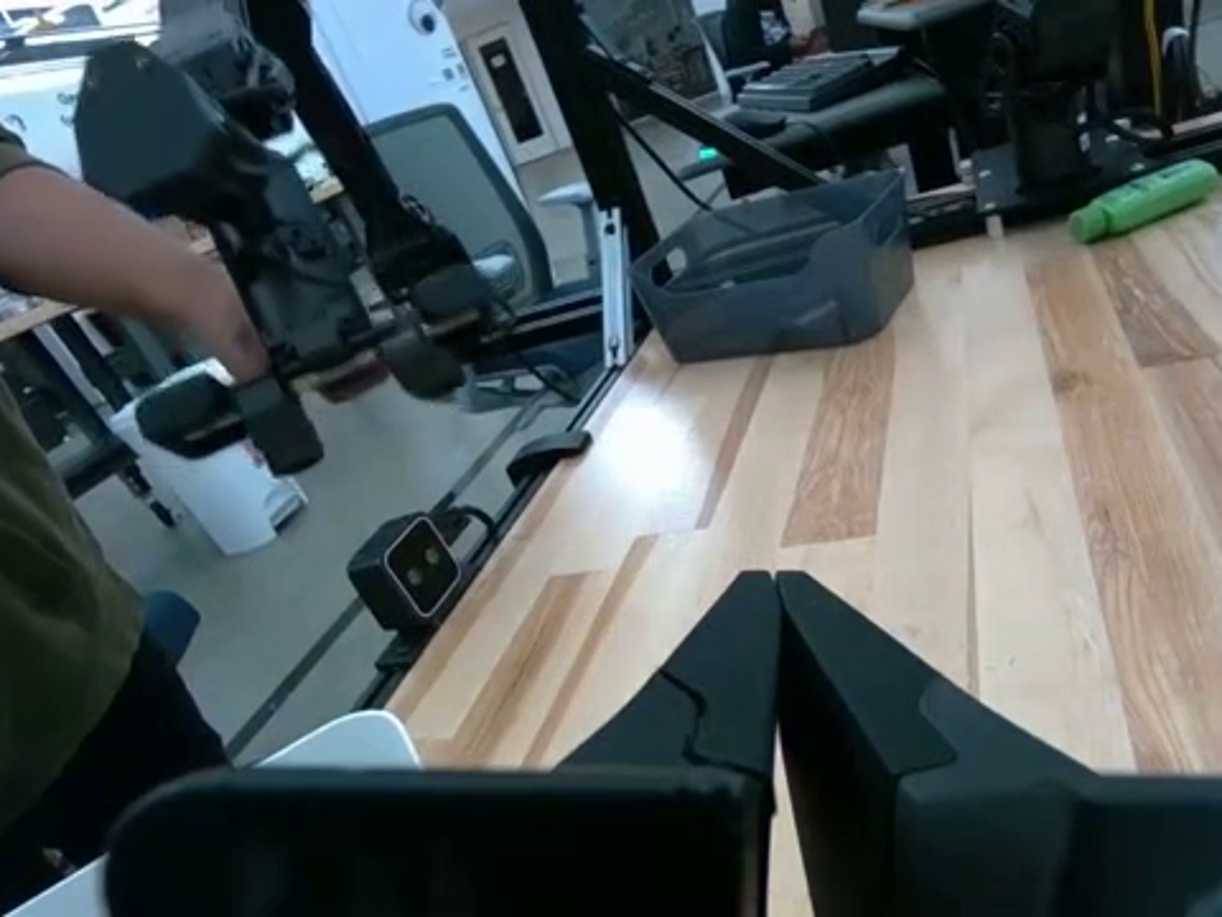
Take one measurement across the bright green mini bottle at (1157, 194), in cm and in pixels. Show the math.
True span ≈ 10.6 cm
Edge pixels: (1073, 231), (1216, 169)
Span in the image = √((1216 - 1073)² + (231 - 169)²) = 156 px
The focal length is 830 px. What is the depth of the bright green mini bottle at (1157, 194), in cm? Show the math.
Depth = focal length · true span / span in the image = 830 · 10.6 / 156 = 56.4 cm
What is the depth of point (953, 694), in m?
0.07
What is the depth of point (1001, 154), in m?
0.75
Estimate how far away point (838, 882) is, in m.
0.07
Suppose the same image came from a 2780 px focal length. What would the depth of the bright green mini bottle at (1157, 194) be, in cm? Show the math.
Depth = focal length · true span / span in the image = 2780 · 10.6 / 156 = 188.9 cm
